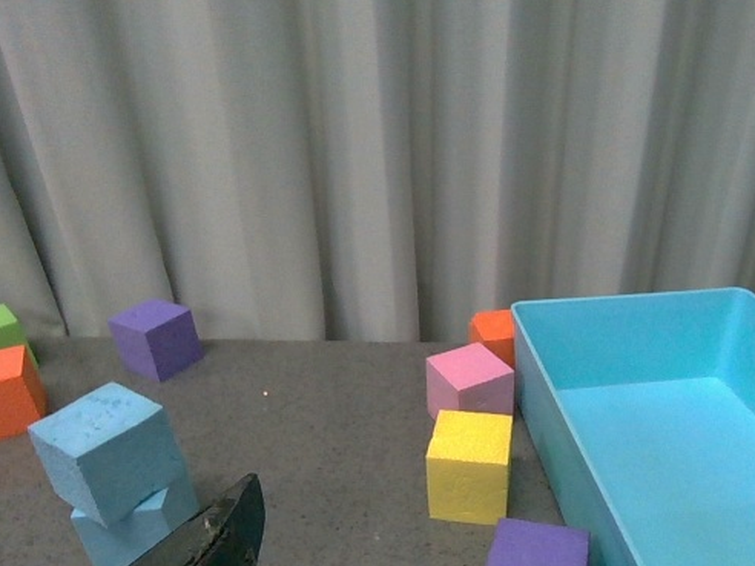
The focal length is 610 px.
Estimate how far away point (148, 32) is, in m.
0.573
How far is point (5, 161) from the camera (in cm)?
64.2
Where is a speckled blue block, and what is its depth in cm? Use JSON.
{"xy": [108, 450], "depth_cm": 37.1}
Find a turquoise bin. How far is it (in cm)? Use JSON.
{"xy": [668, 404], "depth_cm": 59.7}
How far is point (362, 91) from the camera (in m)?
0.578
